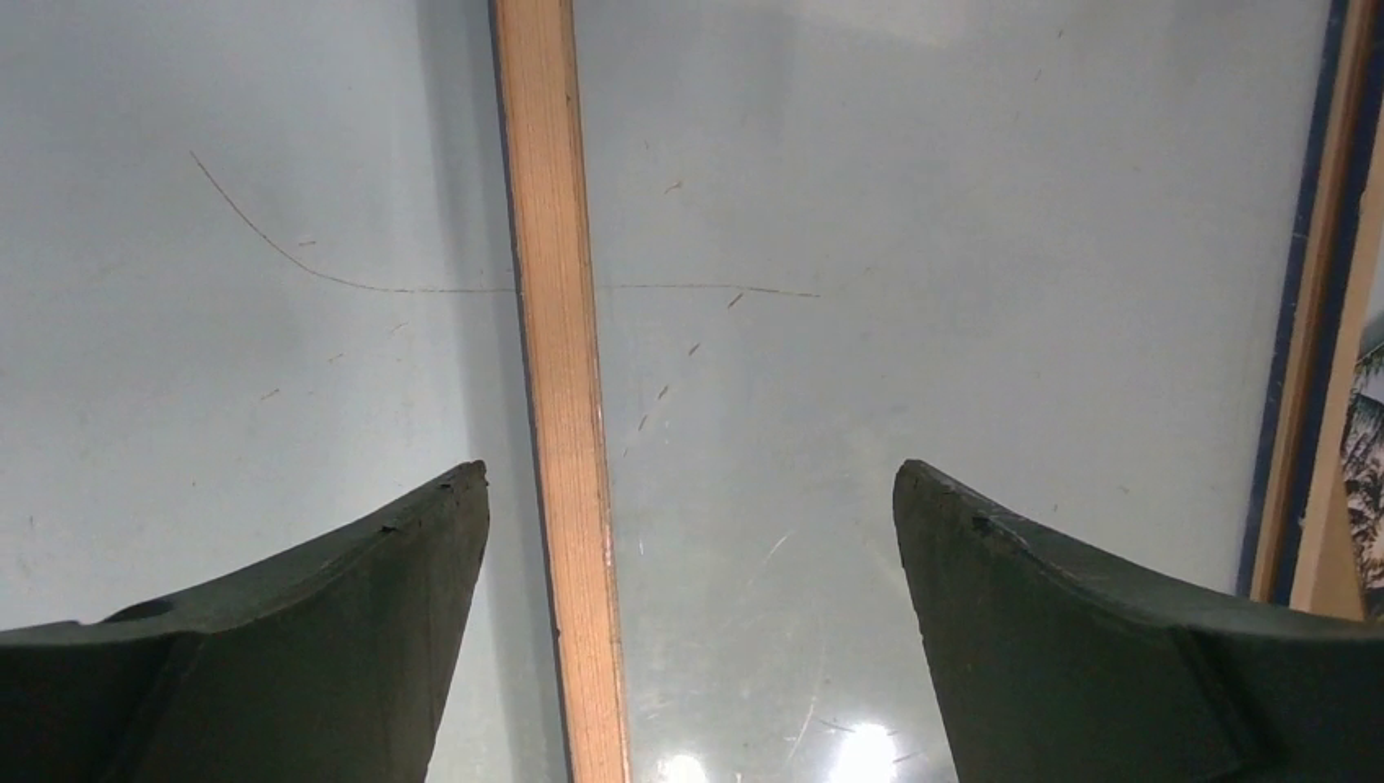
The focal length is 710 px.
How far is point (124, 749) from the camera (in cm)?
5.8
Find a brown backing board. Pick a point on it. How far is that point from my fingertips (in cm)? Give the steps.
Where the fingertips would meet: at (689, 482), depth ≈ 14.9 cm
Brown backing board: at (536, 41), depth ≈ 17.4 cm
Ahead = object depth − fingertip depth = 17.4 − 14.9 = 2.5 cm
Right of the fingertips ≈ -3.8 cm
Down from the fingertips ≈ -10.6 cm
Straight-line distance = √(ahead² + right² + down²) = √(2.5² + (-3.8)² + (-10.6)²) = 11.5 cm
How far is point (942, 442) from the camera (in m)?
0.250
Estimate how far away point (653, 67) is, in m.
0.189
